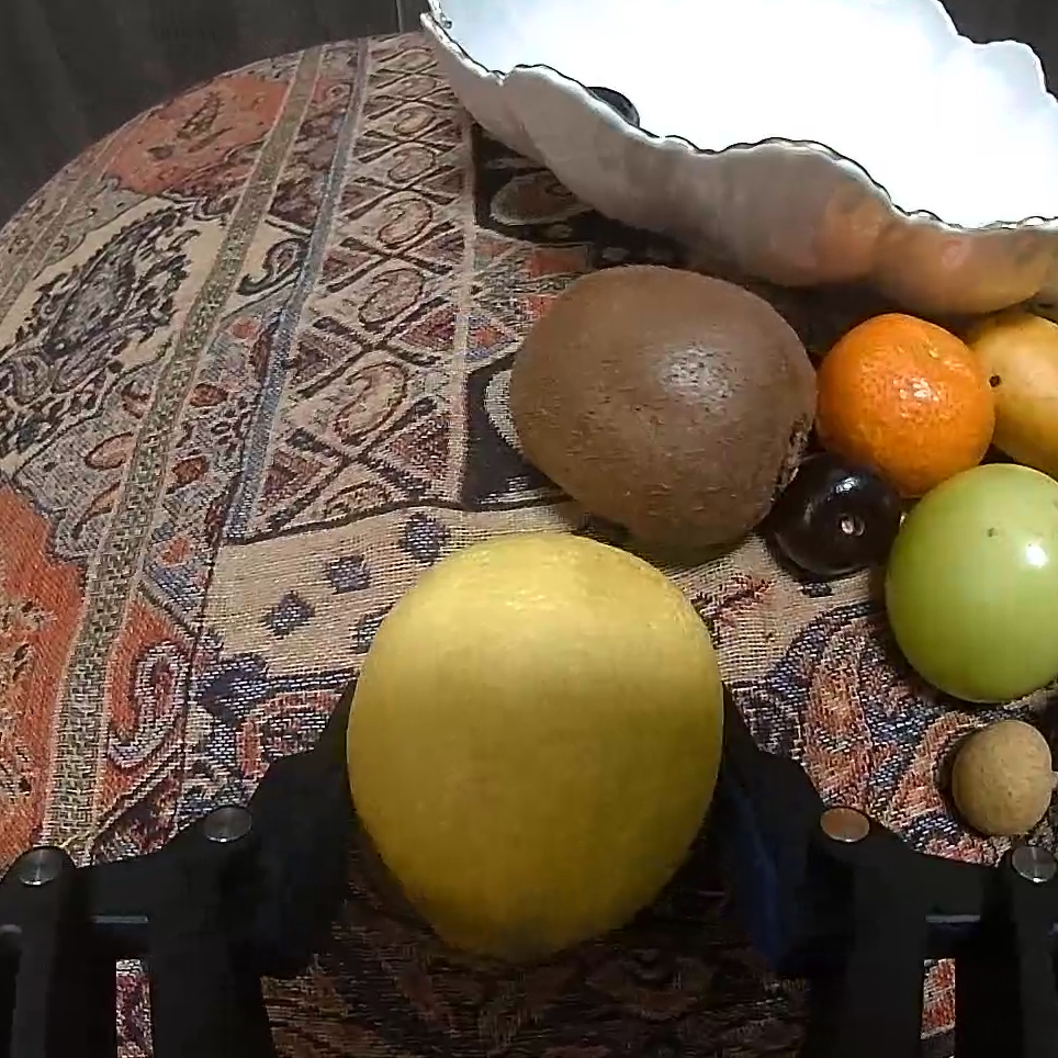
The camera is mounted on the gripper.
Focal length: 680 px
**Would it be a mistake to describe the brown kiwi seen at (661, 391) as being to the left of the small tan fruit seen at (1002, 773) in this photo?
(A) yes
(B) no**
(B) no

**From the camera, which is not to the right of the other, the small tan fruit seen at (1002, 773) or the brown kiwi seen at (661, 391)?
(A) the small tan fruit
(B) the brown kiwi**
(B) the brown kiwi

